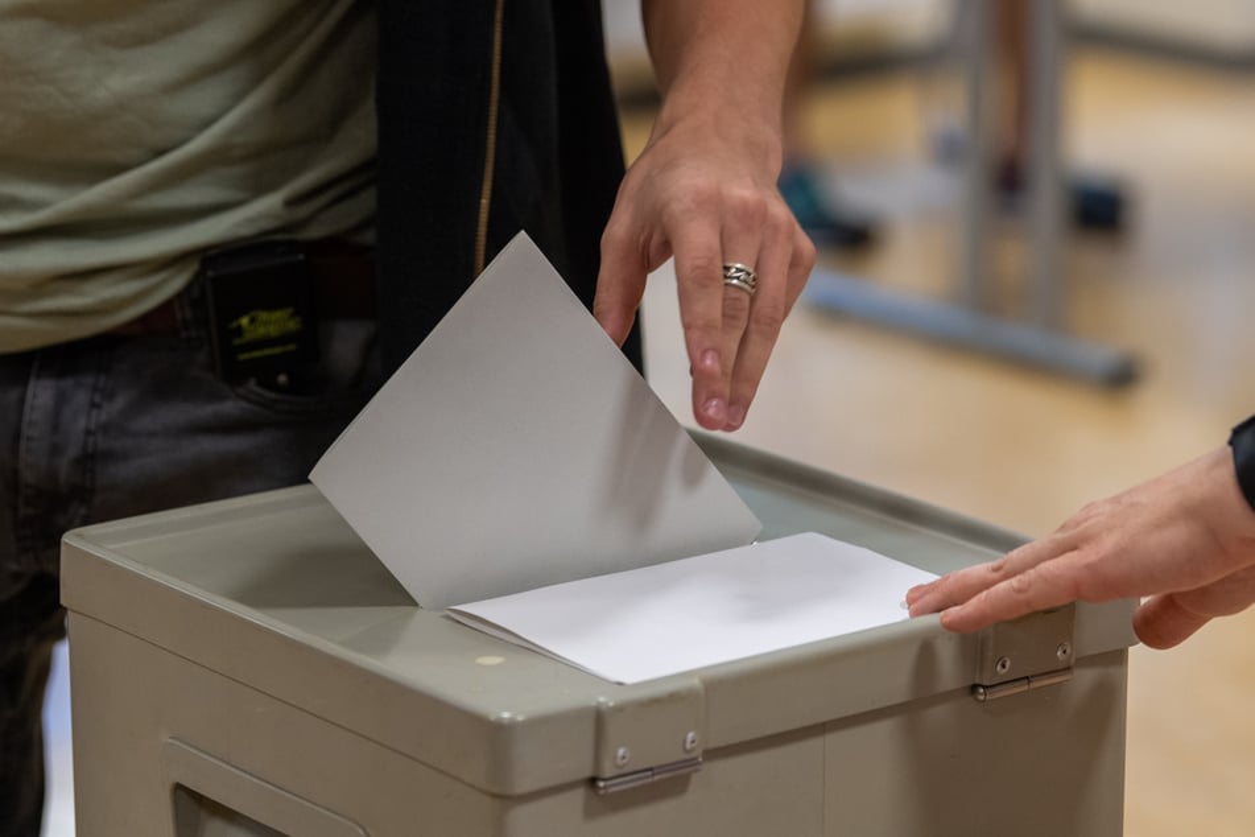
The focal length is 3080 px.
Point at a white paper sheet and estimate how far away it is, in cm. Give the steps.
Pixel: (702, 609)
Edge pixels: (453, 617), (932, 577)
Size in pixels = √((932 − 453)² + (617 − 577)²) = 481 px
Actual size ≈ 20.6 cm
Distance = focal length × actual size ÷ size in pixels = 3080 × 20.6 ÷ 481 = 131.9 cm
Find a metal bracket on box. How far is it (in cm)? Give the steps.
Pixel: (649, 736)
Edge pixels: (593, 776), (705, 695)
Size in pixels = √((705 − 593)² + (776 − 695)²) = 138 px
Actual size ≈ 5.5 cm
Distance = focal length × actual size ÷ size in pixels = 3080 × 5.5 ÷ 138 = 122.8 cm
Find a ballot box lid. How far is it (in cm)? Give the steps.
Pixel: (514, 697)
Edge pixels: (70, 610), (1131, 642)
Size in pixels = √((1131 − 70)² + (642 − 610)²) = 1061 px
Actual size ≈ 44.4 cm
Distance = focal length × actual size ÷ size in pixels = 3080 × 44.4 ÷ 1061 = 128.9 cm
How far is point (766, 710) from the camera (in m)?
1.247
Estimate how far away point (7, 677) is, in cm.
163.8
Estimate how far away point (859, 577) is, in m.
1.369
